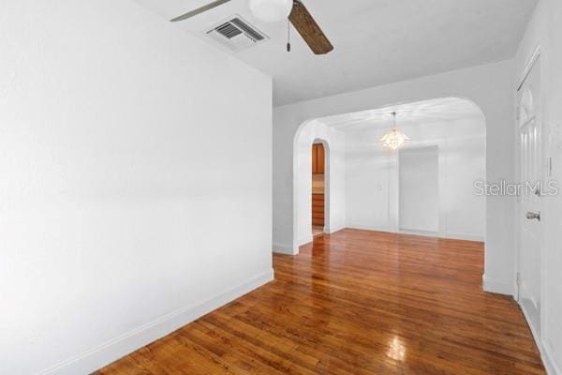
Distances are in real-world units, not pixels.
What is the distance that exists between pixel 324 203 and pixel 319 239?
3.66 feet

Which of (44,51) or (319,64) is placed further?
(319,64)

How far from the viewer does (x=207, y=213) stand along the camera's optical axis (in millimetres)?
2594

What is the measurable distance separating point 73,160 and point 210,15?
4.80 ft

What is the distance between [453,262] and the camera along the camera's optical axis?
4.16 meters

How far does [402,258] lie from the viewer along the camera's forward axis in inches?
172

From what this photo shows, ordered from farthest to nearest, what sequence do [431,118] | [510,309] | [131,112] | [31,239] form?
[431,118], [510,309], [131,112], [31,239]

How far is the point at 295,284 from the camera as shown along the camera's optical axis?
3309 mm

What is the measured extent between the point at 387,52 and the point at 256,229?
2.35 meters

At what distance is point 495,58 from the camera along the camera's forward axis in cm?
290

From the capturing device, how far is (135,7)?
2021mm

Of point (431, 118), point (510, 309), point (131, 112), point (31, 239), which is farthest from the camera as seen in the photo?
point (431, 118)

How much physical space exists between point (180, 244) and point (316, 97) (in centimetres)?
297

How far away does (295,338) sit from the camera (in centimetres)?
216

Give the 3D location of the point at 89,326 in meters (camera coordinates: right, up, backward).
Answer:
(-1.25, -0.91, -1.79)

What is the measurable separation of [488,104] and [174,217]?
3495mm

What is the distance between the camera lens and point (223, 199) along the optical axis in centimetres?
277

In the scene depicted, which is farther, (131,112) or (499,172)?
(499,172)

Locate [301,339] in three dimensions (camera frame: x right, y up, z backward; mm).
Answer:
(158, -1194, -2145)

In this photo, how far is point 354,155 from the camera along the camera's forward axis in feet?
23.0

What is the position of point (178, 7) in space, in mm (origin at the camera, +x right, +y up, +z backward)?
(-776, 1357, -2068)

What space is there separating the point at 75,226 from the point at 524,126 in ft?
12.2

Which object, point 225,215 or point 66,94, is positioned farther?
point 225,215
